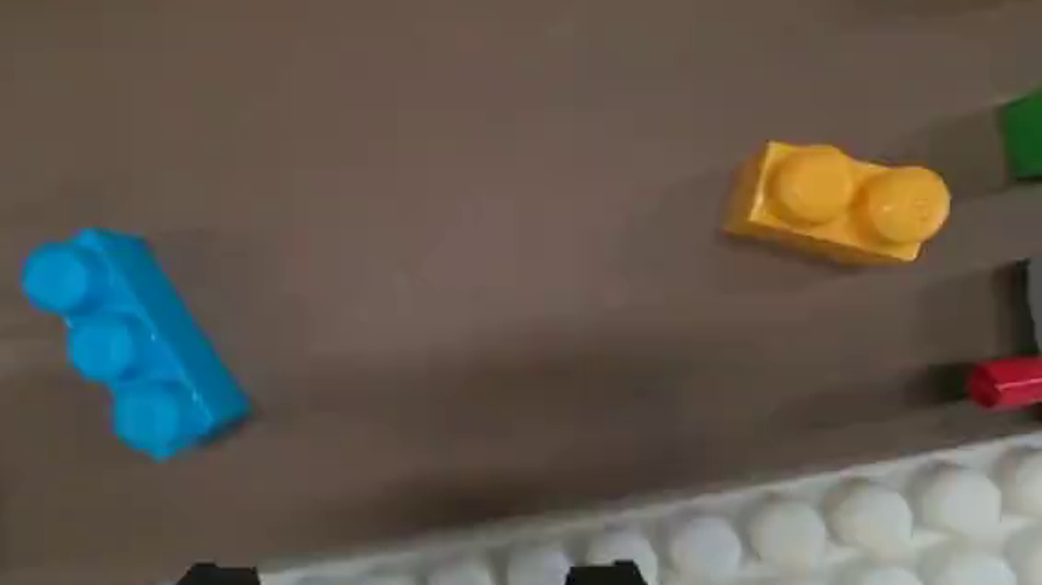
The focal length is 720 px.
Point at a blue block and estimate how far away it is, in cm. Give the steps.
Pixel: (135, 343)
Endpoints: (67, 239), (200, 442)
Size in the image = sqrt((200 - 67)^2 + (442 - 239)^2) = 243 px
Actual size ≈ 9.5 cm
Distance from the camera = focal length * actual size / size in the image = 720 * 9.5 / 243 = 28.1 cm
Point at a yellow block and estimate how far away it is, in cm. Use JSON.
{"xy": [840, 203], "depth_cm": 24.2}
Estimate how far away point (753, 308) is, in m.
0.300
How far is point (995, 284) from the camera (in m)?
0.291
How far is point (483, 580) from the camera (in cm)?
27.8
